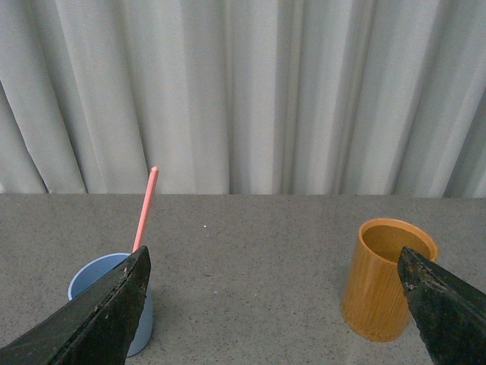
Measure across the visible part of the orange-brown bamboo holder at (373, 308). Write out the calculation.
Real size ≈ 15.0 cm
Edge pixels: (357, 332), (407, 223)
Apparent size = √((407 - 357)² + (332 - 223)²) = 120 px
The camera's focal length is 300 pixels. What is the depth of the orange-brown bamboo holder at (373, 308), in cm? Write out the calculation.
Depth = focal length · real size / apparent size = 300 · 15.0 / 120 = 37.5 cm
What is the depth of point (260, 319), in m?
0.392
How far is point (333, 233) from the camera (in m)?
0.545
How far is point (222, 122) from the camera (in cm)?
59.0
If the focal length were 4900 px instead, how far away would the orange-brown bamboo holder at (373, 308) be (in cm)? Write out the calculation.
Depth = focal length · real size / apparent size = 4900 · 15.0 / 120 = 612.5 cm
